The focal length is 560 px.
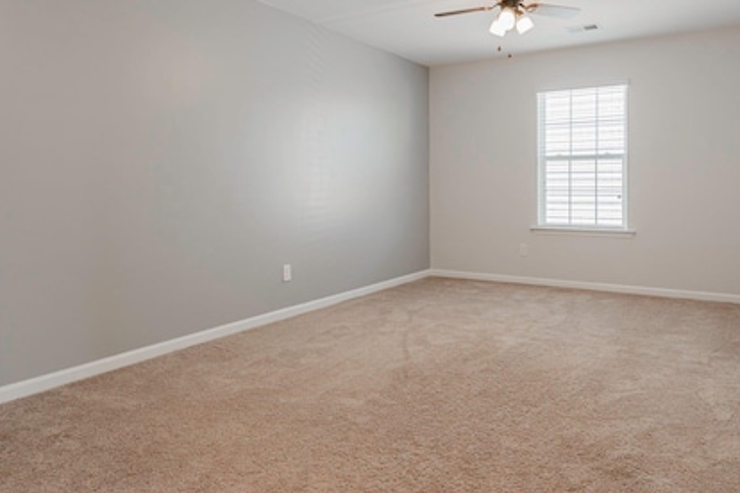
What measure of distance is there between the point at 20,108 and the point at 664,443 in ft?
11.1

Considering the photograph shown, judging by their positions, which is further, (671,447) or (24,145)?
(24,145)

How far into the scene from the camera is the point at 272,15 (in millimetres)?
4335

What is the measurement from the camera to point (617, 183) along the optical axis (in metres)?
5.24

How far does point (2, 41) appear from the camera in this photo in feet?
9.42

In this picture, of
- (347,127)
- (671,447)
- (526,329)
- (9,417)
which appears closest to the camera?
(671,447)

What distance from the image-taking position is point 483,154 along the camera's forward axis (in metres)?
6.02

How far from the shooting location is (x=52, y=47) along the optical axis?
305 centimetres

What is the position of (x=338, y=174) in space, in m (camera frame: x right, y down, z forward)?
(-0.27, -0.67, 5.11)

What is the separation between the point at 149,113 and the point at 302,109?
1423mm

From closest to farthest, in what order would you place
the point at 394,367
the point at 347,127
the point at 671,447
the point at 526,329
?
the point at 671,447 < the point at 394,367 < the point at 526,329 < the point at 347,127

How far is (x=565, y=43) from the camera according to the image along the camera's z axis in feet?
16.9

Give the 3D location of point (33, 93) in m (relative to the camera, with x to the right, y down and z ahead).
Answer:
(-1.72, -0.80, 3.00)

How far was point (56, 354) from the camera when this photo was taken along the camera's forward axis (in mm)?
3184

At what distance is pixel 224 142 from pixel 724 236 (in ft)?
14.1

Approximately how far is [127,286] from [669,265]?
177 inches

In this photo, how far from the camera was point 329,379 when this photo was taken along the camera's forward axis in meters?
3.14

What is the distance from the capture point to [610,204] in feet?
17.4

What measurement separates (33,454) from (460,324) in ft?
9.05

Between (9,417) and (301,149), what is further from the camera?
(301,149)

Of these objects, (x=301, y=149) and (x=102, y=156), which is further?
(x=301, y=149)

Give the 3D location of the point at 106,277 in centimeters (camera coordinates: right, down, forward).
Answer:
(-150, 17, 339)

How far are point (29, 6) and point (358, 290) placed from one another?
11.1ft
